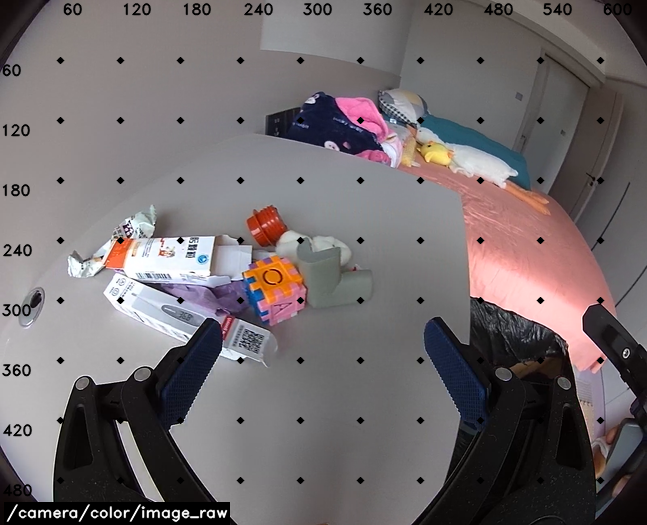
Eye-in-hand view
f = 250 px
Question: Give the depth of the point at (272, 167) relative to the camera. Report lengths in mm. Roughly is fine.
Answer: It's about 414 mm away.

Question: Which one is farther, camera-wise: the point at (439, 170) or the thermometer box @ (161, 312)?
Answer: The point at (439, 170) is further away.

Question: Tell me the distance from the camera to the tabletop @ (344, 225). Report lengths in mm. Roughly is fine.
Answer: Depth: 313 mm.

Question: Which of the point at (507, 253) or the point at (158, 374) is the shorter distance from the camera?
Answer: I'd say the point at (158, 374).

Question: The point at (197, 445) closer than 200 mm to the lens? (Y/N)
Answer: Y

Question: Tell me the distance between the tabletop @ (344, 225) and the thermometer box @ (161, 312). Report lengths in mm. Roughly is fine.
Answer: roughly 230 mm

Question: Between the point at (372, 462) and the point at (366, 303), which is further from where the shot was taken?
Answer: Probably the point at (366, 303).

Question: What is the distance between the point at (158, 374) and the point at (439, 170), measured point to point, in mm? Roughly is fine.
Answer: roughly 1522 mm

